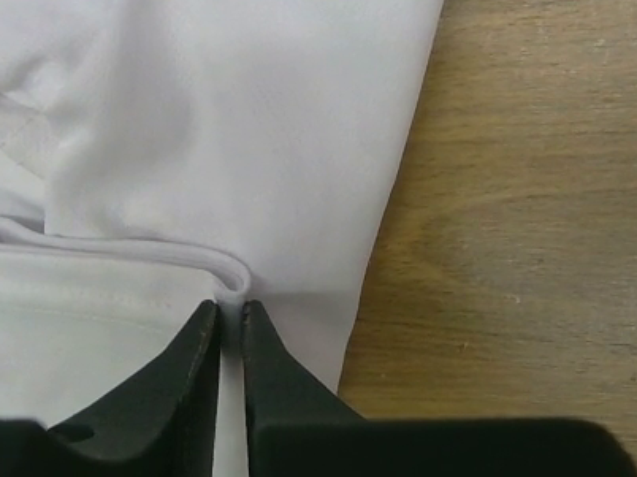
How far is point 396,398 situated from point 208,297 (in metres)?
0.059

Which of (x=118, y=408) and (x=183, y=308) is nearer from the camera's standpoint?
(x=118, y=408)

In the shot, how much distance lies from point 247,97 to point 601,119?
3.26 inches

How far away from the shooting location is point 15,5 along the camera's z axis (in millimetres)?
149

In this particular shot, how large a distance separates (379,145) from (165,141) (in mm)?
53

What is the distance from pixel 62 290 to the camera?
0.163 m

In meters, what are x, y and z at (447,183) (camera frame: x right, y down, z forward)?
(0.032, -0.014, 0.159)

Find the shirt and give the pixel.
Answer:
(230, 301)

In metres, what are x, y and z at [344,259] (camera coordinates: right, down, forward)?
(0.006, 0.005, 0.160)

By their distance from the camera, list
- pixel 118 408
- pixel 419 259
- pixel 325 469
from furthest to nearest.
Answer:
1. pixel 419 259
2. pixel 118 408
3. pixel 325 469

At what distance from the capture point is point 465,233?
0.161 m

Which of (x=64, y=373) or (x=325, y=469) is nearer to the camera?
(x=325, y=469)

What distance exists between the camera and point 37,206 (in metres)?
0.164

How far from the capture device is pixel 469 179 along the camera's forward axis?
15.8 cm

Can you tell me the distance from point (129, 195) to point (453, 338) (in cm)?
9.3

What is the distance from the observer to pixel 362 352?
0.173 m

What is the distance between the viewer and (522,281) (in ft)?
0.530

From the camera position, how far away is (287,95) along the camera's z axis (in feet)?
0.492
